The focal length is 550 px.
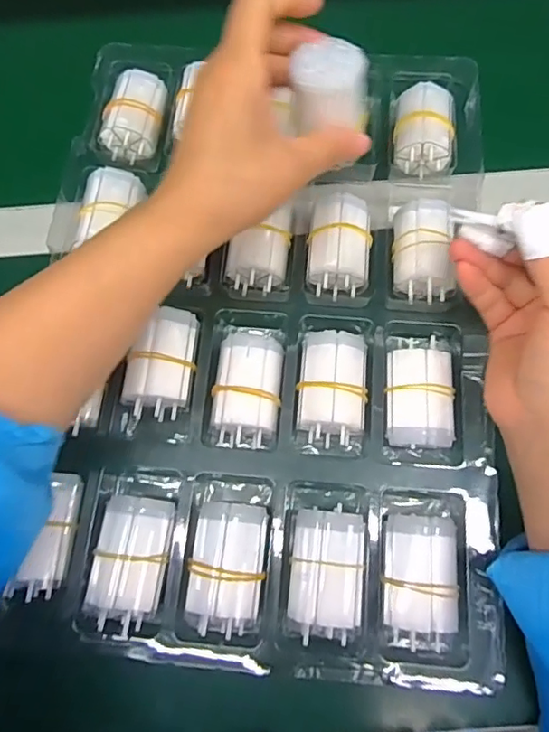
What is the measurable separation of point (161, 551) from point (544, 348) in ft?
0.731

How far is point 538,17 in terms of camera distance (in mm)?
668

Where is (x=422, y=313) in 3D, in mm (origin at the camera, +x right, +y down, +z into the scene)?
(99, -38, 361)

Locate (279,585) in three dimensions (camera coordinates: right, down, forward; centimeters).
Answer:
(0.4, 11.4, 30.6)

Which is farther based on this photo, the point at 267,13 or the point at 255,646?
the point at 255,646

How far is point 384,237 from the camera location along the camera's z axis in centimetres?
35.4

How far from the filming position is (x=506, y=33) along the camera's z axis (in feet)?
2.288

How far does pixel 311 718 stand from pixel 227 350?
20.3cm

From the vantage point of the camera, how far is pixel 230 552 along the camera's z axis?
30.7 cm

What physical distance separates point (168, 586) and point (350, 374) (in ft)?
0.495

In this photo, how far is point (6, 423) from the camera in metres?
0.234

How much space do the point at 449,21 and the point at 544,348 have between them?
675mm

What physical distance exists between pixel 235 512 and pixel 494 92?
692 mm

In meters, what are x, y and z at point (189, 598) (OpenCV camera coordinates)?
(-0.043, 0.118, 0.301)

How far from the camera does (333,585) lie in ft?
0.962

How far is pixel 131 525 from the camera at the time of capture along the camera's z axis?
0.305m

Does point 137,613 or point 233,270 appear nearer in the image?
point 137,613

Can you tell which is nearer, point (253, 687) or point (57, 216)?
point (253, 687)

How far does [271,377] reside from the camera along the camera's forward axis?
1.075ft

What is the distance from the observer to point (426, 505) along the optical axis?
13.16 inches

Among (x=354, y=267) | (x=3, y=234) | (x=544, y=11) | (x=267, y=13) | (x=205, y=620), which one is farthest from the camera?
(x=544, y=11)

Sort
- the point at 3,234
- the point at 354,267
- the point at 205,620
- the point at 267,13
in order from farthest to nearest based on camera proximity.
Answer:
the point at 3,234 → the point at 354,267 → the point at 205,620 → the point at 267,13
